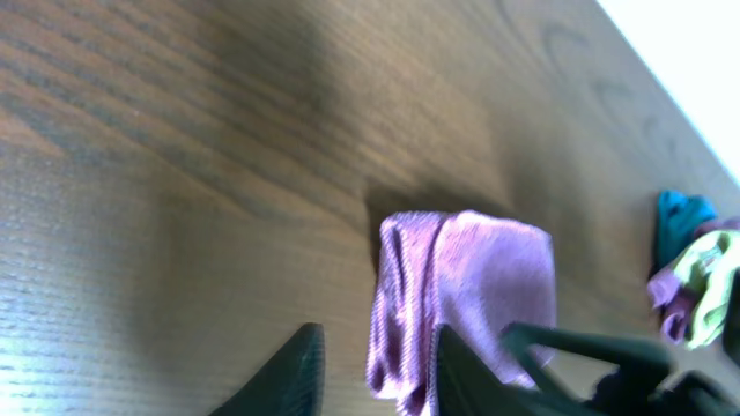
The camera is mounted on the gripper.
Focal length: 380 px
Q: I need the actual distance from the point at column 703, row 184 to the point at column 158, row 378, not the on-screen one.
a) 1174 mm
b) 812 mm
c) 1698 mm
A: b) 812 mm
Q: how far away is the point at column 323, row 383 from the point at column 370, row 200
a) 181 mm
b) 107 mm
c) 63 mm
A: b) 107 mm
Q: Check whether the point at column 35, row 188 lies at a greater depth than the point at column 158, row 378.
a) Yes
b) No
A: b) No
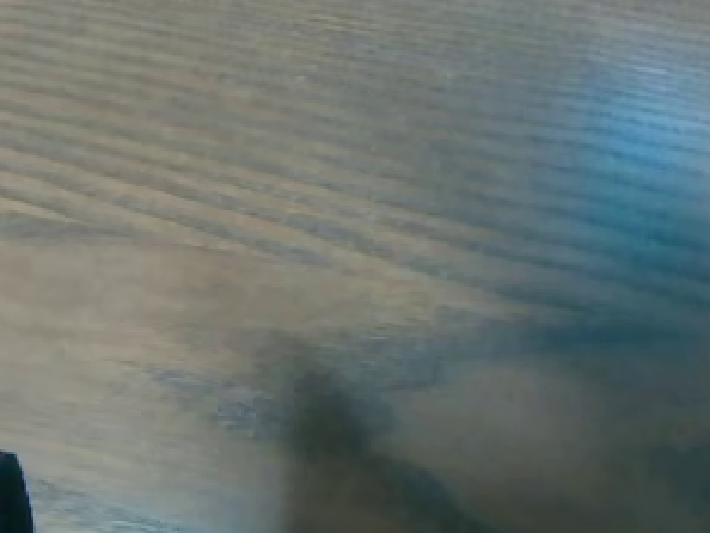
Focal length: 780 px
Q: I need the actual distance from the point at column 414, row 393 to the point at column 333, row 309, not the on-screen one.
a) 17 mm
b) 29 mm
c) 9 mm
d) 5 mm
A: b) 29 mm
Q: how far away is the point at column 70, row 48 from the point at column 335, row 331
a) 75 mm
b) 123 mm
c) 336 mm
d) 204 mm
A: b) 123 mm
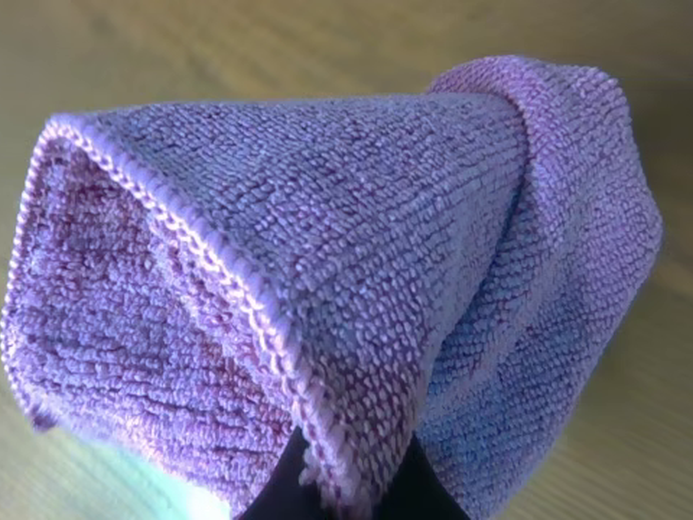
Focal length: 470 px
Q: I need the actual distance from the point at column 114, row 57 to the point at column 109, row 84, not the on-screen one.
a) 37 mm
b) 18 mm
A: b) 18 mm
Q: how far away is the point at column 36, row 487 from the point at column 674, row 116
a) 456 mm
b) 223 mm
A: a) 456 mm
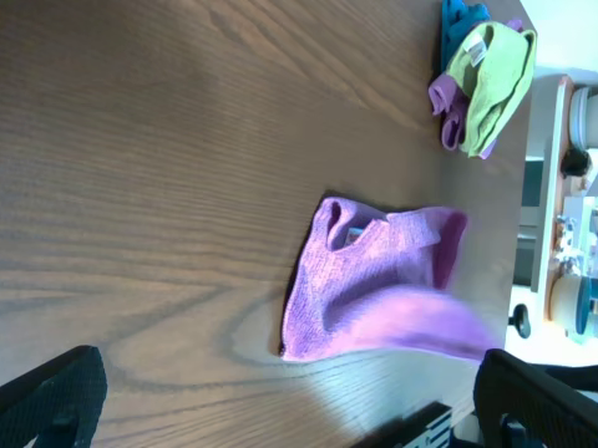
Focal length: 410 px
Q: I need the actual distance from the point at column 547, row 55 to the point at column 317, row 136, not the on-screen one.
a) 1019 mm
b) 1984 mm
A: a) 1019 mm
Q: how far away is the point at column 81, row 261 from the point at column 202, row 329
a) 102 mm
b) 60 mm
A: a) 102 mm
